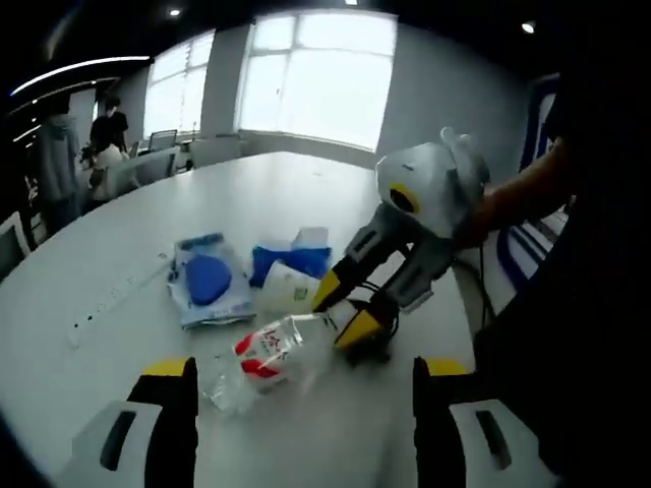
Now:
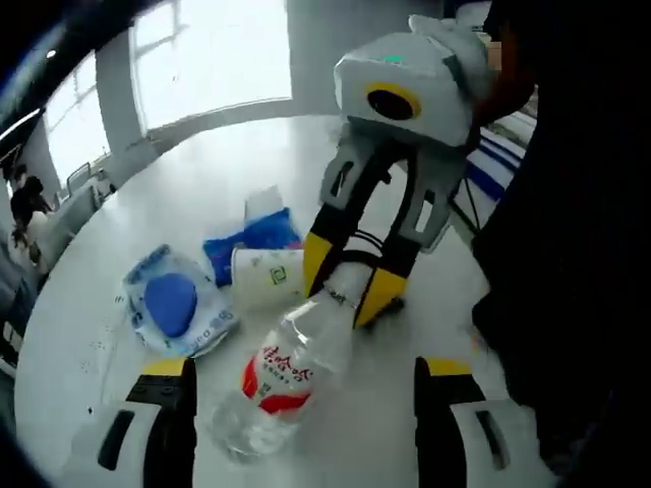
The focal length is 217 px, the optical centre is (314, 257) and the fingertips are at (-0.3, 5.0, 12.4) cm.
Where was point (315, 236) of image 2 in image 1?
[333, 274]
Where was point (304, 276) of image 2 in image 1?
[313, 299]
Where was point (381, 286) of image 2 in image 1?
[361, 324]
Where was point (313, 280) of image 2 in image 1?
[319, 303]
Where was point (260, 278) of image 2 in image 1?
[286, 291]
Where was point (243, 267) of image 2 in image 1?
[276, 278]
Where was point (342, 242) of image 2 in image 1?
[350, 286]
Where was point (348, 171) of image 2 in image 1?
[371, 237]
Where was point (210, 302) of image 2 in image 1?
[238, 292]
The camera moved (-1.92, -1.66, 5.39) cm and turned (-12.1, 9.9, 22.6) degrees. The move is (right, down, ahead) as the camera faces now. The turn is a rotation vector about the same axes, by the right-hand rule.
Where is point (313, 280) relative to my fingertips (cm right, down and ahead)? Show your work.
In image 1: (319, 303)
Lens distortion: too large to triangulate
Depth by eye ≈ 15.4 cm
Right of the camera = (x − centre x) × depth ÷ focal length = (313 − 314) × 15.4 ÷ 217 = -0.1 cm
Down from the camera = (y − centre y) × depth ÷ focal length = (280 − 257) × 15.4 ÷ 217 = 1.6 cm
Offset = (right, down, depth) − fingertips = (-0.1, 1.6, 15.4) − (-0.3, 5.0, 12.4) = (0.2, -3.4, 3.0) cm
Between the fingers? no
